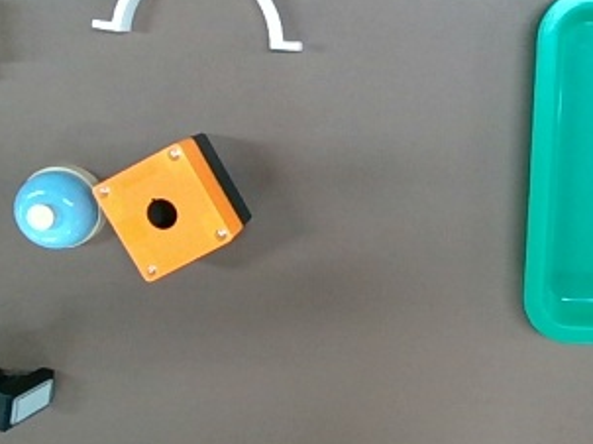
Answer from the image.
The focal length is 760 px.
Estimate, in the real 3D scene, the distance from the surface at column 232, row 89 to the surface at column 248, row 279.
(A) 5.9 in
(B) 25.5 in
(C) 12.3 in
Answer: A
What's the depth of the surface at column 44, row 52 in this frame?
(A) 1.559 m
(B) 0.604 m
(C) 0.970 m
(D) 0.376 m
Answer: B
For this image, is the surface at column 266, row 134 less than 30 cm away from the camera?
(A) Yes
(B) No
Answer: B
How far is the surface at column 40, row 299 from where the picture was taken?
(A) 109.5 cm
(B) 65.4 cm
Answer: B
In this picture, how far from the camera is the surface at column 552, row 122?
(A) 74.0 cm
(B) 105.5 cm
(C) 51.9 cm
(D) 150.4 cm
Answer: C
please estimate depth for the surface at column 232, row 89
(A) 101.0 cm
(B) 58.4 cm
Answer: B
